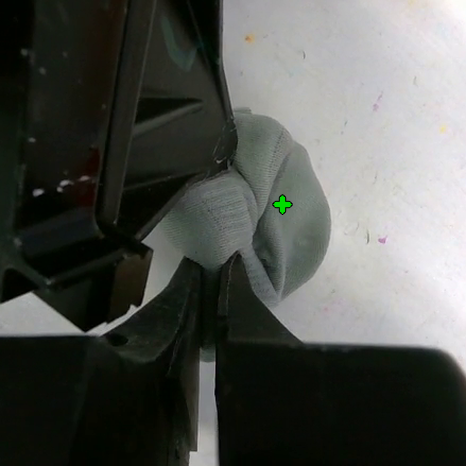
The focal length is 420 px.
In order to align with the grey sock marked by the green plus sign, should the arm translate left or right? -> right
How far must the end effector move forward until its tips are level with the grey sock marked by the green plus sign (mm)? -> 15
